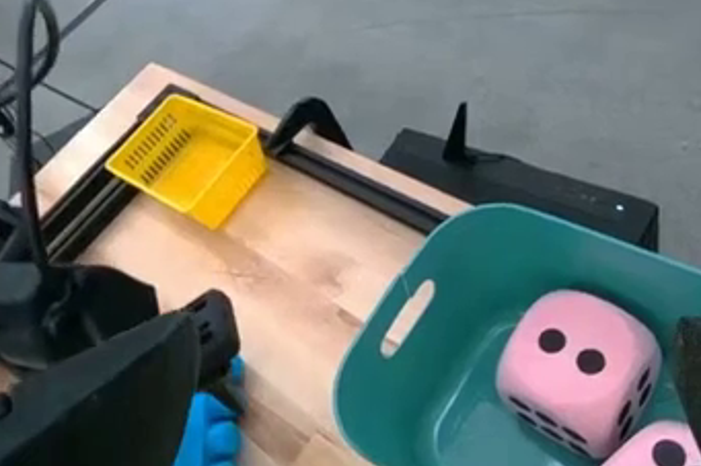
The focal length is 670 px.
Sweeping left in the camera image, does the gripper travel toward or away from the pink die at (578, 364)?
Away from
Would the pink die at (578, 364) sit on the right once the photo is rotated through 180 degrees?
No
